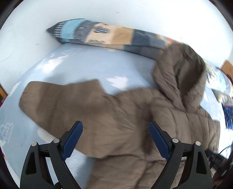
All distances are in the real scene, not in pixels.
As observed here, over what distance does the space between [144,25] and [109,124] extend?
0.96 metres

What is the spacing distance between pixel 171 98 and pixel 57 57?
2.121ft

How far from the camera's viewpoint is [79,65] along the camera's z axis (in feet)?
1.33

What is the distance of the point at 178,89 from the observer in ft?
1.01

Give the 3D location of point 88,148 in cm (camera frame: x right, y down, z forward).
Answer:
(-5.6, 10.7, 15.7)

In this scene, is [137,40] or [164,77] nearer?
[164,77]

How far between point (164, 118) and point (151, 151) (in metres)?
0.08

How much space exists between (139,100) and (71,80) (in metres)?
0.28

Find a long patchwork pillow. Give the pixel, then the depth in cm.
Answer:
[110, 36], 46.0 cm

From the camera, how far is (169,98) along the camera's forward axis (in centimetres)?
27.3

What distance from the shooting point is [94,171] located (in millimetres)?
145

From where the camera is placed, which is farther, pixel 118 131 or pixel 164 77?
pixel 164 77

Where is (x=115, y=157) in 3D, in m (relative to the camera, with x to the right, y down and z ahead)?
(0.001, 0.131, 0.162)

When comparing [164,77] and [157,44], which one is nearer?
[164,77]

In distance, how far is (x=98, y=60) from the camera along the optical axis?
43.4 cm

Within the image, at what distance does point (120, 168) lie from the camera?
0.15m

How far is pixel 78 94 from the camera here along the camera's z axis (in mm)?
218

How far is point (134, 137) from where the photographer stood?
0.19 metres
